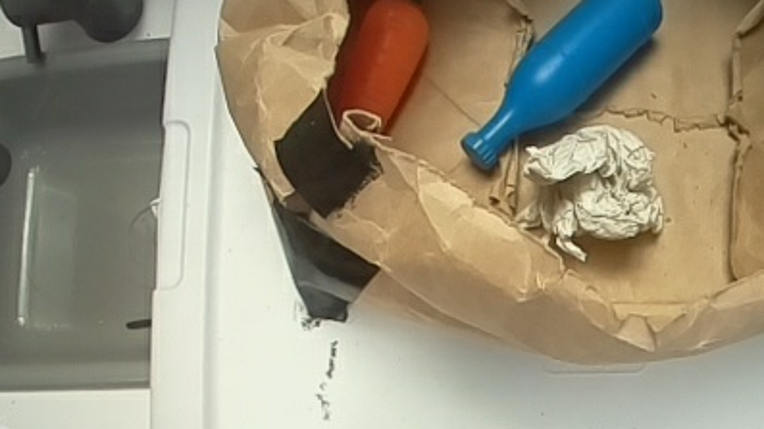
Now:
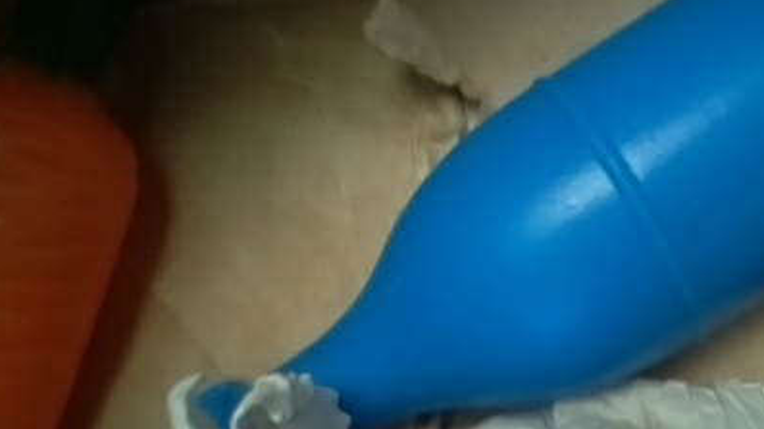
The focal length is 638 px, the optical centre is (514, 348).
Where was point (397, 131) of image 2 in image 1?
[506, 30]
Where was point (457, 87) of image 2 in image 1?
[526, 16]
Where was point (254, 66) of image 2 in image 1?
[462, 8]
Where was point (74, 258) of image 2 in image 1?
[414, 54]
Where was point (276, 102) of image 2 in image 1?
[468, 20]
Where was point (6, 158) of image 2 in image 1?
[403, 21]
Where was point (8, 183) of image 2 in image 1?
[403, 28]
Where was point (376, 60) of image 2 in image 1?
[502, 9]
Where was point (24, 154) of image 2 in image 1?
[408, 21]
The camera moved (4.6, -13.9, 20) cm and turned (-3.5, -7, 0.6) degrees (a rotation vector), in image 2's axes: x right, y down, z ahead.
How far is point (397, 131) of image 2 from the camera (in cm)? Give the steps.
In image 1: (506, 30)
Lens distortion: small
Without the rotation = (506, 30) rotated by (3.5, 7, -0.6) degrees = (582, -23)
Parallax in x = 582 - 397 = 185 px
Pixels from centre = 582 - 514 = 68 px
Depth = (focal length * move right - pixels from centre * move ahead) / parallax = (638 * 4.6 - 68 * 20) / 185 = (2934.8 - 1360) / 185 = 1574.8 / 185 = 8.5 cm
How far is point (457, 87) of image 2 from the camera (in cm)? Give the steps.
In image 1: (526, 16)
Lens distortion: small
Without the rotation = (526, 16) rotated by (3.5, 7, -0.6) degrees = (603, -39)
Parallax in x = 603 - 457 = 146 px
Pixels from centre = 603 - 514 = 89 px
Depth = (focal length * move right - pixels from centre * move ahead) / parallax = (638 * 4.6 - 89 * 20) / 146 = (2934.8 - 1780) / 146 = 1154.8 / 146 = 7.9 cm
